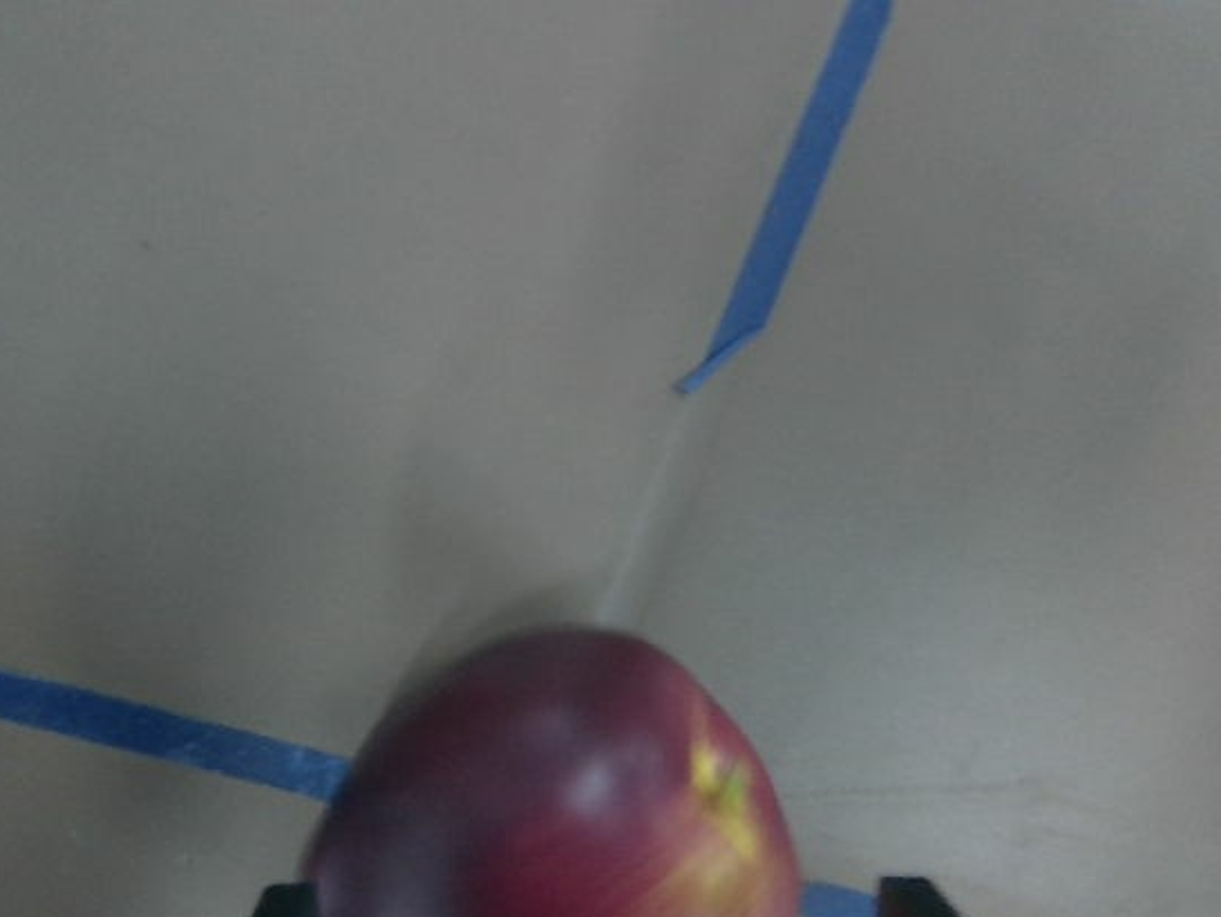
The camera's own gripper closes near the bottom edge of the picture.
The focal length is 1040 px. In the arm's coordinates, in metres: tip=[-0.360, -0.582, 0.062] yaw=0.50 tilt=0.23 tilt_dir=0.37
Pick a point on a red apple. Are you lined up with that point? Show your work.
Red apple: pixel (553, 862)
Spot straight below the gripper: (537, 824)
Error right in the image ≈ 0.003 m
Error up in the image ≈ -0.007 m
Image right, in the arm's axes = (cos(yaw), sin(yaw)) = (cos(0.50), sin(0.50)) = (0.878, 0.479)
Image up, in the arm's axes = (-sin(yaw), cos(yaw)) = (-0.479, 0.878)
Move = error right × image right + error up × image up = 0.003 × (0.878, 0.479) + (-0.007) × (-0.479, 0.878) = (0.006, -0.005) m
Goal = tip + move = (-0.360, -0.582) + (0.006, -0.005) = (-0.354, -0.587) m
Distance to move = √(0.006² + (-0.005)²) = 0.008 m
Lined up (within 0.02 m)? 0.008 < 0.02, so yes
